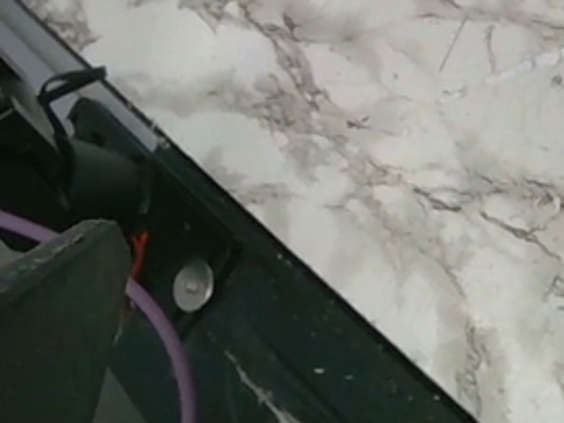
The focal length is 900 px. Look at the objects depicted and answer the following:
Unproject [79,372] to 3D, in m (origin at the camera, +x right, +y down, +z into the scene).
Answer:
(-0.029, 0.023, 0.140)

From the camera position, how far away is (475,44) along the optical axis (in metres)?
0.435

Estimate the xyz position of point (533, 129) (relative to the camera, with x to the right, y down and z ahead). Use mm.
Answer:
(117, -37, 403)

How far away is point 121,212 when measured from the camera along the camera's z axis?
1.783 ft

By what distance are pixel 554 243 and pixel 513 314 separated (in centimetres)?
3.6

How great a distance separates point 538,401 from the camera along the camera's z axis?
0.377 meters

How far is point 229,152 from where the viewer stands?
1.762ft

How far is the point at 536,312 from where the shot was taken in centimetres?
38.5

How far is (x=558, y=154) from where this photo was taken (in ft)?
1.285

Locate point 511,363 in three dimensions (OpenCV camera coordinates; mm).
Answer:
(100, 67, 389)

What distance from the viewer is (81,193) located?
0.515 metres

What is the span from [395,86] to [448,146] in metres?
0.050

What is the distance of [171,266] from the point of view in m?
0.541

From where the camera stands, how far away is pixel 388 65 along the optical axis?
1.539ft

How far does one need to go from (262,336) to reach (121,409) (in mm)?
109

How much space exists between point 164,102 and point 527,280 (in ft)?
0.937
